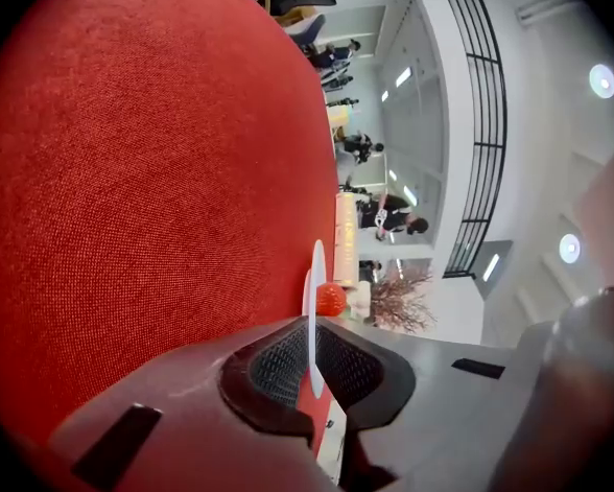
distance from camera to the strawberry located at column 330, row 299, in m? 0.132
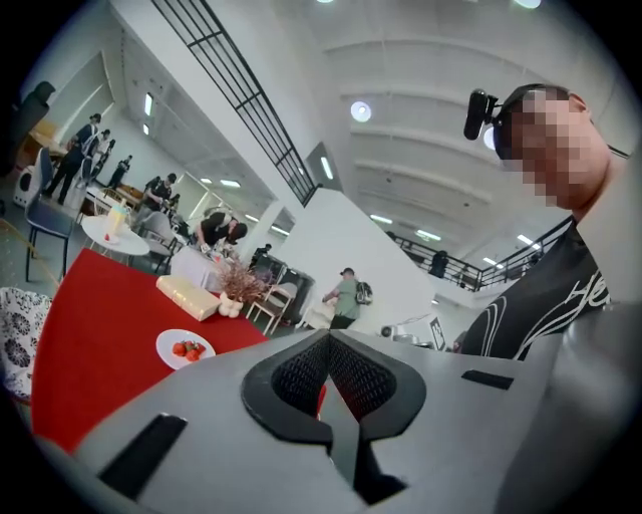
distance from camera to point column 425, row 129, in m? 2.835
